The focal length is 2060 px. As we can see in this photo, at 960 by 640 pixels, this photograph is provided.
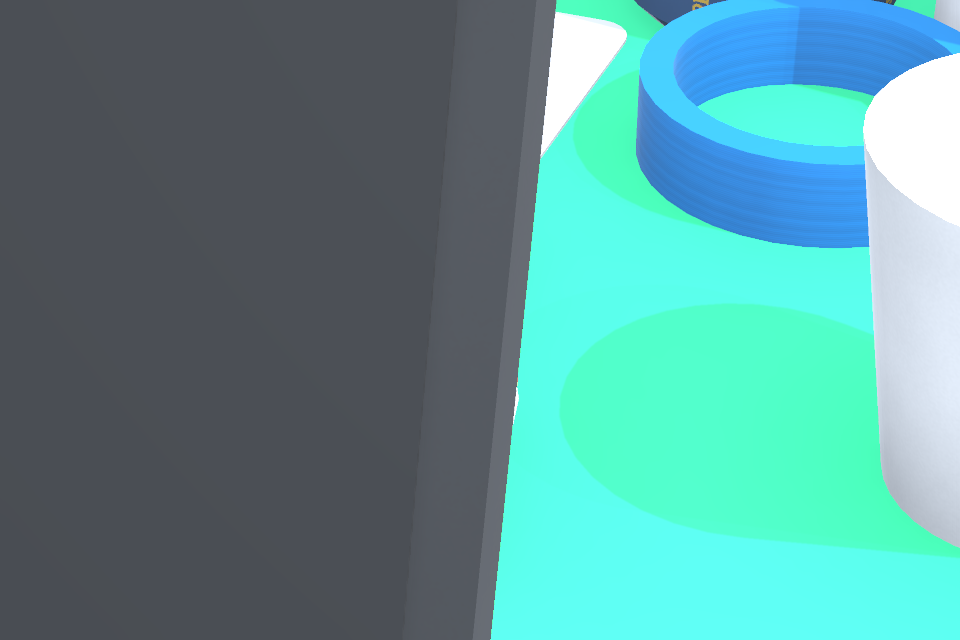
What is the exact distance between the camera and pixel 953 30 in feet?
1.821

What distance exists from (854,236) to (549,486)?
0.397 ft

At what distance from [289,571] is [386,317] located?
0.038m

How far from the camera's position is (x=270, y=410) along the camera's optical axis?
0.252m

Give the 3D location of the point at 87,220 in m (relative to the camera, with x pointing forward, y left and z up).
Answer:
(0.252, 0.048, 0.012)

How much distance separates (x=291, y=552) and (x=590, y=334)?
23.0 centimetres

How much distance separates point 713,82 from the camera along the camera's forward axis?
1.872 ft

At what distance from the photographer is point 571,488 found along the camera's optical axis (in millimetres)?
435

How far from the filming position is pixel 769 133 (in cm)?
55.8

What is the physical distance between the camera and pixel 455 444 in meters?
0.246

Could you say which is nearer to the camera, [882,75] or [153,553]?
[153,553]

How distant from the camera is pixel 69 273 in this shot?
0.256m

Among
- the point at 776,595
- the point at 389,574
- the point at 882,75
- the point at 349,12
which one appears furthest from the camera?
the point at 882,75

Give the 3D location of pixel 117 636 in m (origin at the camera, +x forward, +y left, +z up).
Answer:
(0.270, 0.048, -0.042)

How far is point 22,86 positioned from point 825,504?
0.759ft

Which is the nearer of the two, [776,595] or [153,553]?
[153,553]

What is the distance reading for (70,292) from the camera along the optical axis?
256 millimetres

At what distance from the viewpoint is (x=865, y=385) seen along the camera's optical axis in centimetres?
46.4

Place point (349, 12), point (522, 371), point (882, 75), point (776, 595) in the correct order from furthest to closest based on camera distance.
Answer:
1. point (882, 75)
2. point (522, 371)
3. point (776, 595)
4. point (349, 12)

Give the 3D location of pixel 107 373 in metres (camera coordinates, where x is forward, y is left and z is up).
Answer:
(0.258, 0.047, -0.007)

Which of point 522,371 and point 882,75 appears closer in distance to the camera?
point 522,371
